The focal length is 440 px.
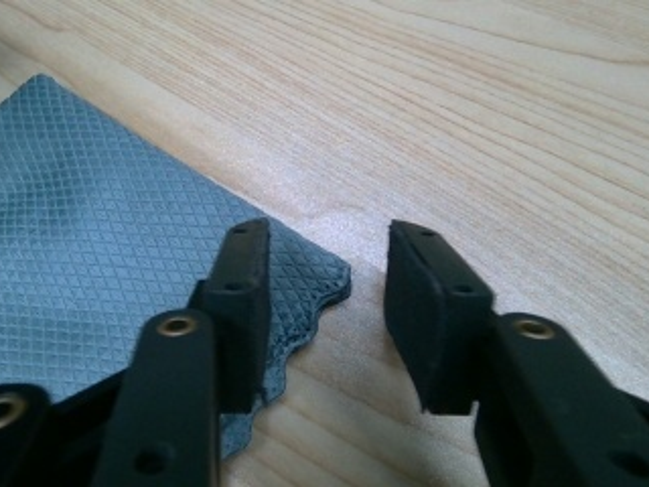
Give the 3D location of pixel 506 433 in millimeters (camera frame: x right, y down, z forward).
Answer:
(26, 28, 66)

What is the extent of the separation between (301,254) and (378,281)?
0.075 feet

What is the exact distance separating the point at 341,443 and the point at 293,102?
0.101 meters

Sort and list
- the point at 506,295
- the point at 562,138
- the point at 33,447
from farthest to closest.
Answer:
the point at 562,138, the point at 506,295, the point at 33,447

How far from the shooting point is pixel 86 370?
0.298ft

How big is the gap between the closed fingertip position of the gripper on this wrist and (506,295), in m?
0.044

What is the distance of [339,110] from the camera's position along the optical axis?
140 millimetres

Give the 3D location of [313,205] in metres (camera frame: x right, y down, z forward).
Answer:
(-0.003, -0.011, 0.124)

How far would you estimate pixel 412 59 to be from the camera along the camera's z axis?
148 millimetres

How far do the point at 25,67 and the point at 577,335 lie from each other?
19.5 cm

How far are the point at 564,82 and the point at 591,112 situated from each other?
13 mm

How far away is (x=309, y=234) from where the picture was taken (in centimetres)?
12.0

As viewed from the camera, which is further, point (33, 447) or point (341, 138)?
point (341, 138)

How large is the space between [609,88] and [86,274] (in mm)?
163

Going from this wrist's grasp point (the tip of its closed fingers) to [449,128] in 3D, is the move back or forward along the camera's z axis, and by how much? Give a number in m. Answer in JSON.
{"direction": "forward", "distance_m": 0.023}

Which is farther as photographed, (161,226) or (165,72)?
(165,72)

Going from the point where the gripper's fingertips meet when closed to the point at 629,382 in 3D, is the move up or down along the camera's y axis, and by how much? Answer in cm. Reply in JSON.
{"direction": "down", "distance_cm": 2.3}

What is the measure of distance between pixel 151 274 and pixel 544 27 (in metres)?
0.149

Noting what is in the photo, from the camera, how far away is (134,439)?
48mm

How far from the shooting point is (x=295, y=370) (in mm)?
105

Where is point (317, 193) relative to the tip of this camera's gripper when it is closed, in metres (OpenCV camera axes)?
(-0.003, -0.023, 0.013)

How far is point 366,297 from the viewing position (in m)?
0.113

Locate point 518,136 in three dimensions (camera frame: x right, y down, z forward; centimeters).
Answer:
(5.7, -3.1, 13.4)

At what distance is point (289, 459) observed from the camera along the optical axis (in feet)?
0.318

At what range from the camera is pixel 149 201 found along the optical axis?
0.400ft

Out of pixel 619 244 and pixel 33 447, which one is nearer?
pixel 33 447

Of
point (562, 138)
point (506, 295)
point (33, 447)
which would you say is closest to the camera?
point (33, 447)
